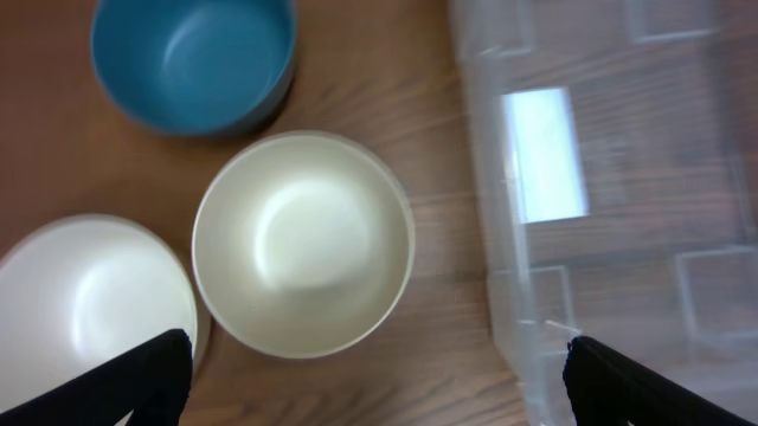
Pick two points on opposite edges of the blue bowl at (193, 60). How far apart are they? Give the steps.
True size ≈ 16.1 cm
Edges: (95, 68), (293, 68)
Size in the image = 293 − 95 = 198 px
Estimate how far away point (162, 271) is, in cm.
35.5
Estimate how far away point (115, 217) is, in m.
0.36
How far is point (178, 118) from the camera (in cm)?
36.4
